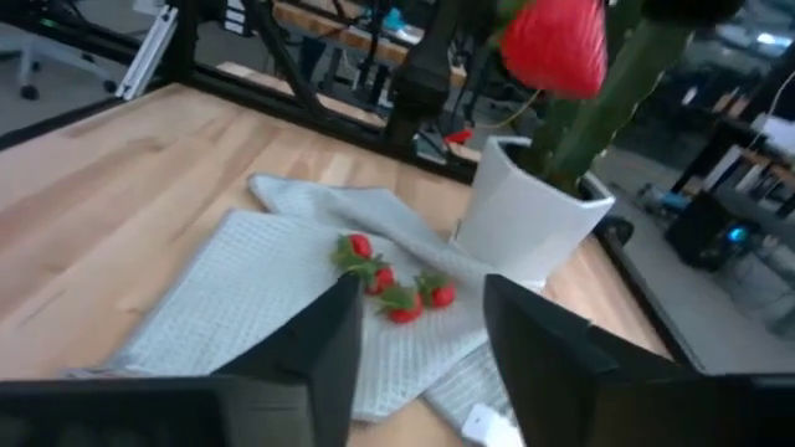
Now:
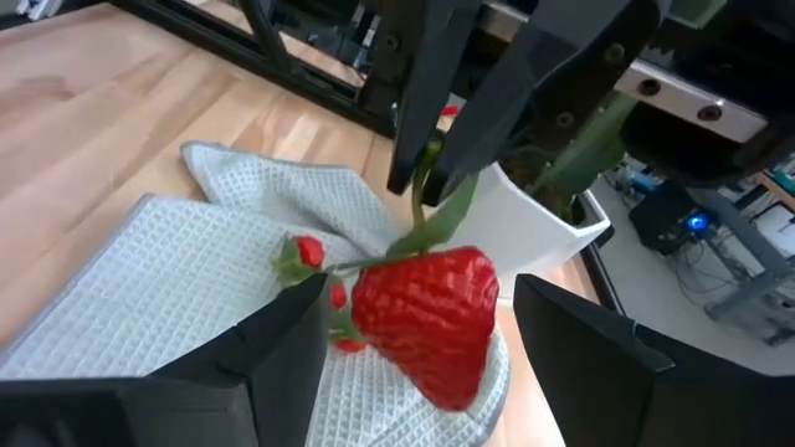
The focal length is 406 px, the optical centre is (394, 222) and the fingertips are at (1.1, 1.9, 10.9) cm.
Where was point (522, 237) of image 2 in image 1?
[536, 218]
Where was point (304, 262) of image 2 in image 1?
[357, 253]
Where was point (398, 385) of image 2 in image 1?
[446, 343]
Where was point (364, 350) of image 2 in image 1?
[416, 318]
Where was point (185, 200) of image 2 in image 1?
[258, 213]
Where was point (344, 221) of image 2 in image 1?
[383, 225]
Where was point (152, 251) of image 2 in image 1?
[237, 250]
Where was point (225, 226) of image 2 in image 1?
[291, 231]
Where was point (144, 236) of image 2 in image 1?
[231, 239]
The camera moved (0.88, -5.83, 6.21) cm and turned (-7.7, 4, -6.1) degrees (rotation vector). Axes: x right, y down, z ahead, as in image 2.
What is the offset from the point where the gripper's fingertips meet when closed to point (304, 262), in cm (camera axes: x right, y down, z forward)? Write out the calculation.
Same point in image 1: (357, 253)
Lens distortion: small
Corrected for the turn = (357, 253) rotated by (7.7, -4, 6.1) degrees = (328, 193)
Shift in y = 193 - 262 = -69 px
Pixels from centre = 193 - 222 = -29 px
Depth = (focal length * move down - pixels from centre * move ahead) / shift = (406 * (-5.83) - (-29) * 6.21) / (-69) = (-2366.98 - (-180.09)) / (-69) = -2186.89 / (-69) = 31.7 cm
Right of the camera = (x - centre x) * depth / focal length = (304 - 394) * 31.7 / 406 = -7.0 cm
Down from the camera = (y - centre y) * depth / focal length = (262 - 222) * 31.7 / 406 = 3.1 cm
Offset = (right, down, depth) - fingertips = (-7.0, 3.1, 31.7) - (1.1, 1.9, 10.9) = (-8.1, 1.2, 20.8) cm
Between the fingers? no
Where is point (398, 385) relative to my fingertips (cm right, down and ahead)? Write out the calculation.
Same point in image 1: (446, 343)
Lens distortion: small
Corrected for the turn = (446, 343) rotated by (7.7, -4, 6.1) degrees = (406, 288)
Shift in y = 288 - 385 = -97 px
Pixels from centre = 288 - 222 = 66 px
Depth = (focal length * move down - pixels from centre * move ahead) / shift = (406 * (-5.83) - 66 * 6.21) / (-97) = (-2366.98 - 409.86) / (-97) = -2776.84 / (-97) = 28.6 cm
Right of the camera = (x - centre x) * depth / focal length = (398 - 394) * 28.6 / 406 = 0.3 cm
Down from the camera = (y - centre y) * depth / focal length = (385 - 222) * 28.6 / 406 = 11.5 cm
Offset = (right, down, depth) - fingertips = (0.3, 11.5, 28.6) - (1.1, 1.9, 10.9) = (-0.8, 9.6, 17.7) cm
Between the fingers? no
